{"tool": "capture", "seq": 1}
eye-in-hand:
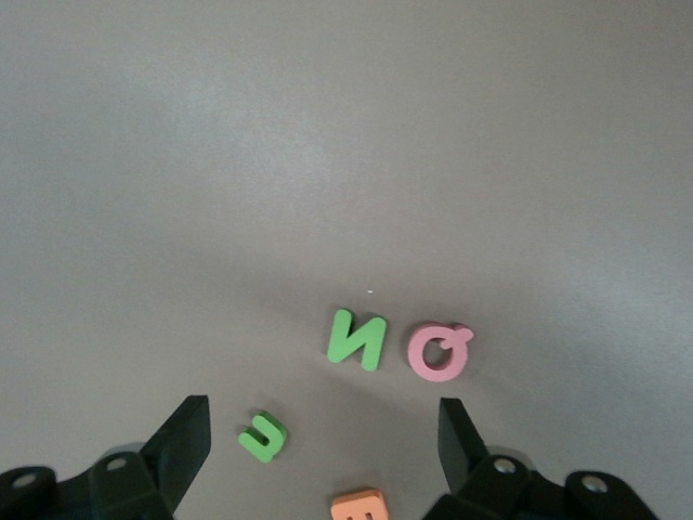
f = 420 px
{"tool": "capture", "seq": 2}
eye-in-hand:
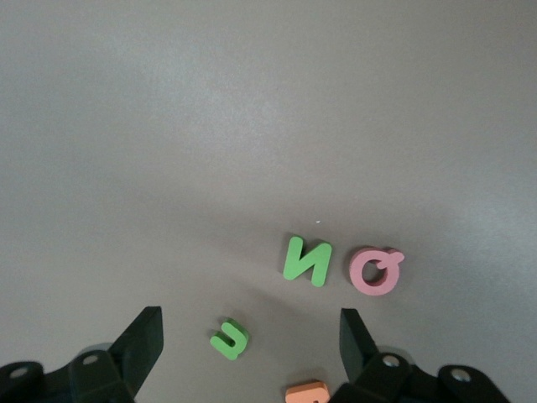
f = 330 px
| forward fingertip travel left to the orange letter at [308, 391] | 0.07 metres |
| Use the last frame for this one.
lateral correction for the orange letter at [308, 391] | right |
